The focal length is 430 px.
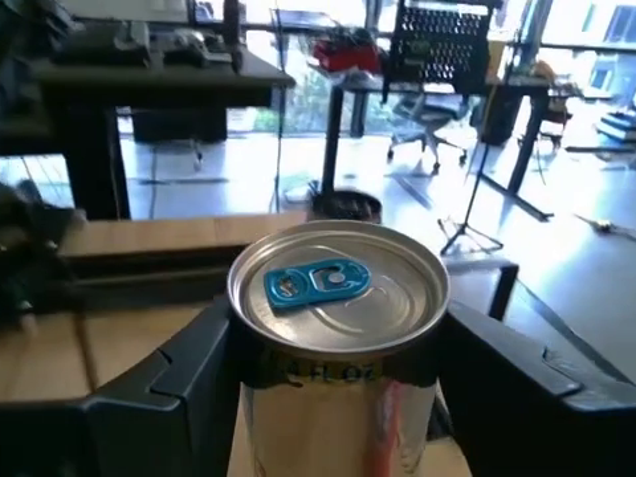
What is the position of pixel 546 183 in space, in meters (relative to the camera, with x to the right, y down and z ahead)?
(1.748, -0.420, 3.326)

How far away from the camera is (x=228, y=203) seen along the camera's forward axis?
250.7 centimetres

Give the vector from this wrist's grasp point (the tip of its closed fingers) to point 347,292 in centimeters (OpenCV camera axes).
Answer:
(-0.1, -0.7, -1.1)

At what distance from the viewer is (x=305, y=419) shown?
90 millimetres

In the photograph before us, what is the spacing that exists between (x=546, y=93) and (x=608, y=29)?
2.110 metres

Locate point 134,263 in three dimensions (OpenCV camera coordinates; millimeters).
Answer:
(-200, 27, 460)

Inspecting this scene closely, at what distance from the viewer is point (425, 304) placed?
9.7cm

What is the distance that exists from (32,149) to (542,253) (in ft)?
7.852

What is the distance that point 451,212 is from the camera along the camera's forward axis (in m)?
2.706

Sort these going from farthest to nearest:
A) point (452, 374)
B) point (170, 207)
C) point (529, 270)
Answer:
point (170, 207) > point (529, 270) > point (452, 374)

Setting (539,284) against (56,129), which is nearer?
(56,129)

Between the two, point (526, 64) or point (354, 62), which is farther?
point (526, 64)

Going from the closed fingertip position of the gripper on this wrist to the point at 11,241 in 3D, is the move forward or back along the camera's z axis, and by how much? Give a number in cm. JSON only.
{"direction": "forward", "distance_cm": 14.5}

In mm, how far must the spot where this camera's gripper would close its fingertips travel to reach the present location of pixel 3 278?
262

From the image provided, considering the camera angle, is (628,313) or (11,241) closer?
(11,241)

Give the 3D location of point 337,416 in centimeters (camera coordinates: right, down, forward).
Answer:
(0.4, 3.7, 8.9)

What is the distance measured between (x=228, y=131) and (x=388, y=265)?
353.0cm

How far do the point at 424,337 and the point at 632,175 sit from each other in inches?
175.02

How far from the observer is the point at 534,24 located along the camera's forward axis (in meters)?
3.519

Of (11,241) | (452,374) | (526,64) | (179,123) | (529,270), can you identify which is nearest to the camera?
(452,374)

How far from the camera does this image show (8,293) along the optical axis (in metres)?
0.376

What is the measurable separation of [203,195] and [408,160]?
1707 millimetres

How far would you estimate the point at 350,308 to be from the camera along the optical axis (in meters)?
0.096

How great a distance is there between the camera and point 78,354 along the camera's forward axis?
0.367 meters

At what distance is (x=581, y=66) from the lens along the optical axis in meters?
3.914

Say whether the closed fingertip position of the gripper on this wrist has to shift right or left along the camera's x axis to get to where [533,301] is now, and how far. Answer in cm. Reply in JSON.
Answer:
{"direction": "right", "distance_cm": 97.1}

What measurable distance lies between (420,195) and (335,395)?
9.582ft
